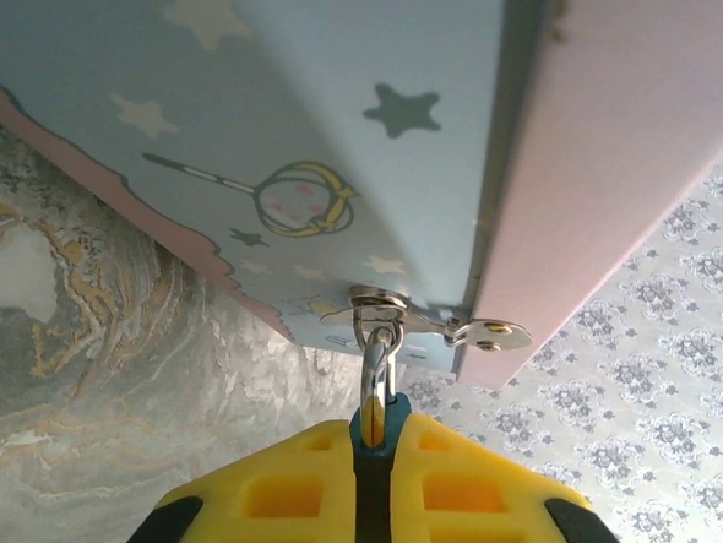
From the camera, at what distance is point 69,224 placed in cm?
9.6

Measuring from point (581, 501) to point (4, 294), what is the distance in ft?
0.331

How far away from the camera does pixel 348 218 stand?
74 millimetres

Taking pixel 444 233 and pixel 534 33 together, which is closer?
pixel 534 33

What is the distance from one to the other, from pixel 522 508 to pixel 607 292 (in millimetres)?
692

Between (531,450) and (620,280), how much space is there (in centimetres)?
26.8

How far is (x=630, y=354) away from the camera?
649mm

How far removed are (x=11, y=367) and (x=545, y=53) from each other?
10.6cm

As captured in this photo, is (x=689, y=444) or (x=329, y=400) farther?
(x=689, y=444)

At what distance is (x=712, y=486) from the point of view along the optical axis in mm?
599

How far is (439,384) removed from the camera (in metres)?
0.696

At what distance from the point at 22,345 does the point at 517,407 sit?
0.663m

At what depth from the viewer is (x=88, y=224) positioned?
10.1 centimetres

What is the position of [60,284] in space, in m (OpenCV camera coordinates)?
(-0.062, 0.003, 0.098)

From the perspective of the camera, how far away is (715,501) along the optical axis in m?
0.595

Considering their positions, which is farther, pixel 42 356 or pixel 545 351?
pixel 545 351

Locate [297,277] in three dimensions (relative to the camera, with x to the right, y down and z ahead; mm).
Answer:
(-14, 1, 103)

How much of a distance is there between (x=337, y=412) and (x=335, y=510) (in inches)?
12.04

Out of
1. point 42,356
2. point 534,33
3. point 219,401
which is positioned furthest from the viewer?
point 219,401

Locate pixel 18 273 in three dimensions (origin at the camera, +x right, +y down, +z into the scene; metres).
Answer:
(-0.064, 0.000, 0.089)

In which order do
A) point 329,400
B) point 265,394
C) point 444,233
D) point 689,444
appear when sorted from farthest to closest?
point 689,444 → point 329,400 → point 265,394 → point 444,233

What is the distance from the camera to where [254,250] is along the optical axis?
0.094m

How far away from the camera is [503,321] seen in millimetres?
95
